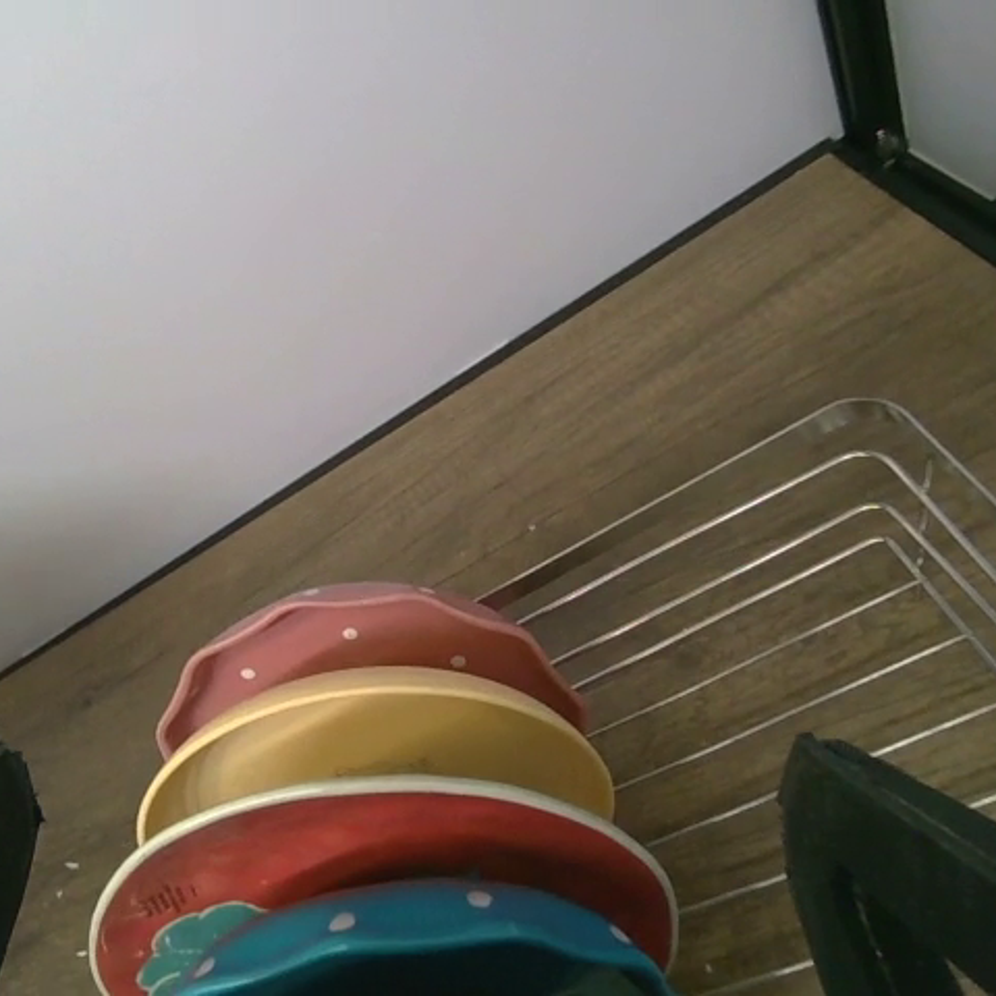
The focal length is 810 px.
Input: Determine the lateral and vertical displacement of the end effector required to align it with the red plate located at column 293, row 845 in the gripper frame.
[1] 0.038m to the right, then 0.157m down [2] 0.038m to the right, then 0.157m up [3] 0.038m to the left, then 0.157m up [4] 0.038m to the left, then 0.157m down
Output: 4
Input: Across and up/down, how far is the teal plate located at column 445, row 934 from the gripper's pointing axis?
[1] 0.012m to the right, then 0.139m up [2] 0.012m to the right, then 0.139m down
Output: 2
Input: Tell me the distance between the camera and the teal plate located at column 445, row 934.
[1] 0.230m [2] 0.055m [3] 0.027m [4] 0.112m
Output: 1
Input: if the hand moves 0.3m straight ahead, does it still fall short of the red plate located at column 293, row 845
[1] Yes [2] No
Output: 2
